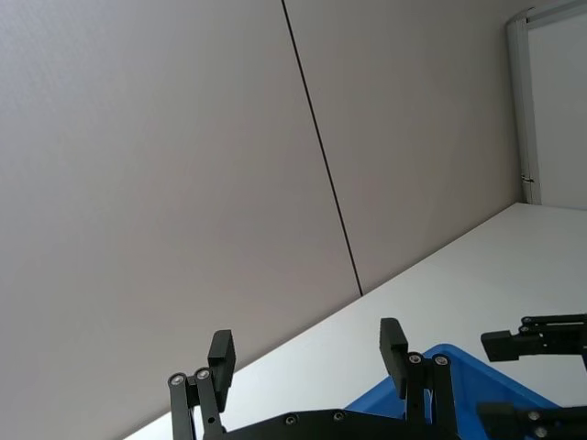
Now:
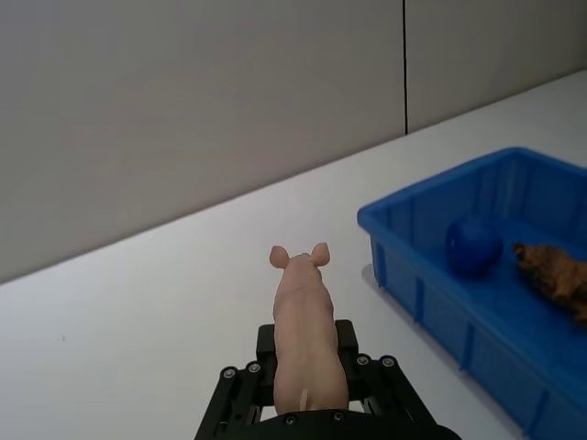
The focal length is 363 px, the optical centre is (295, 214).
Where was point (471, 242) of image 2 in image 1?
out of view
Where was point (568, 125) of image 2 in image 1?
[503, 275]
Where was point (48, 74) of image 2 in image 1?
[10, 324]
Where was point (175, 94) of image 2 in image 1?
[134, 313]
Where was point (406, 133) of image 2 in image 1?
[362, 294]
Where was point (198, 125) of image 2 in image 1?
[158, 334]
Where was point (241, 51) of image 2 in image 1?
[193, 263]
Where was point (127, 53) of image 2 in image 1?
[86, 289]
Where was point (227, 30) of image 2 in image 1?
[179, 250]
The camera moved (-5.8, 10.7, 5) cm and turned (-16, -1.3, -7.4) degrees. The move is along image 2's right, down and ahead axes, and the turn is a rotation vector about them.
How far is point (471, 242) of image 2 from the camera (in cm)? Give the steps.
Same point in image 1: out of view, so can't triangulate
Depth by eye: about 28.3 cm
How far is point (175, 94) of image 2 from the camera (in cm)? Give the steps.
Same point in image 1: (134, 313)
Lens distortion: small
With the camera's turn undone = (134, 313) rotated by (16, 1.3, 7.4) degrees = (144, 189)
Shift in y = 189 - 94 = 95 px
Pixels from centre = 189 - 214 = -25 px
Depth = (focal length * move down - pixels from centre * move ahead) / shift = (363 * 10.7 - (-25) * 5) / 95 = (3884.1 - (-125)) / 95 = 4009.1 / 95 = 42.2 cm
